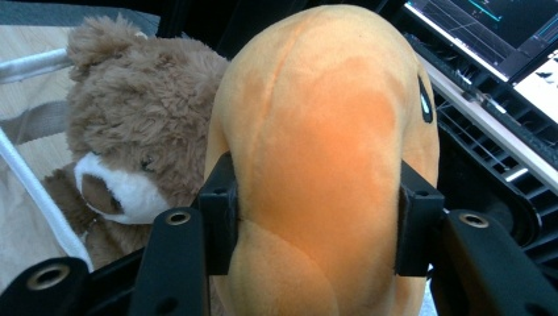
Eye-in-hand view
When the bear at 130,138 and the orange toy at 321,152 are compared by distance to the camera, the closer is the orange toy.
The distance from the orange toy at 321,152 to the bear at 130,138 is twelve centimetres.
The range from the camera to the spot at pixel 516,221 is sixty-three centimetres.
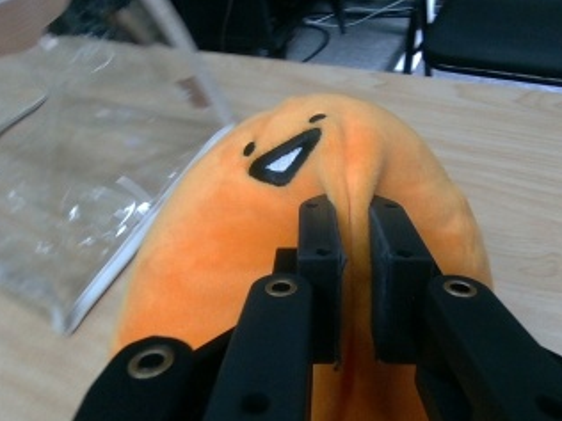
When the spot at pixel 287,281 and the spot at pixel 153,158 are compared by distance to the camera, the closer is the spot at pixel 287,281.
The distance from the spot at pixel 351,29 to the spot at pixel 406,32 is twenty-five centimetres.
The range from the camera to the spot at pixel 351,29 is one hundred seventy-three centimetres.
